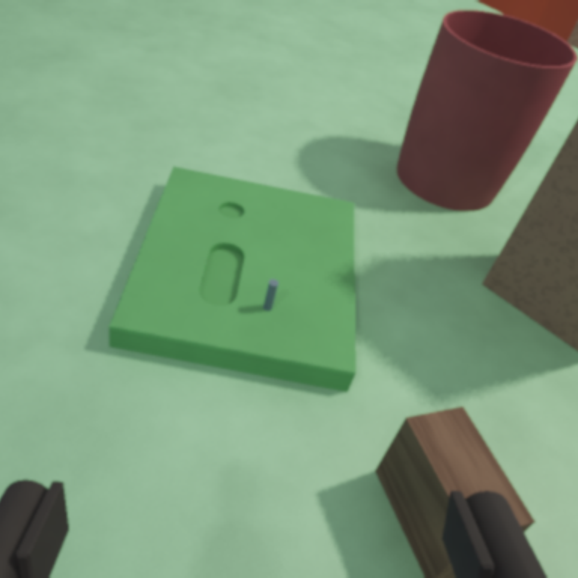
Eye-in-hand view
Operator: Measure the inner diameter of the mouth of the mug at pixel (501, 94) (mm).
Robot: approx. 80 mm
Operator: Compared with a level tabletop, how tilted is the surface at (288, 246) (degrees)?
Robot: approx. 0°
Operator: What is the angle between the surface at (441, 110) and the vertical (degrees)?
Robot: approx. 1°
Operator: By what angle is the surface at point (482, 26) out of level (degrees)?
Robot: approx. 90°
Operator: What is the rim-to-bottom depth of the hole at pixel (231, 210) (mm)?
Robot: approx. 4 mm
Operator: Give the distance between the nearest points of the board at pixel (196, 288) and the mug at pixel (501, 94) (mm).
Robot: approx. 65 mm
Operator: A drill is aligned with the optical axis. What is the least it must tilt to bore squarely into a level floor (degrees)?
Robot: approx. 47°
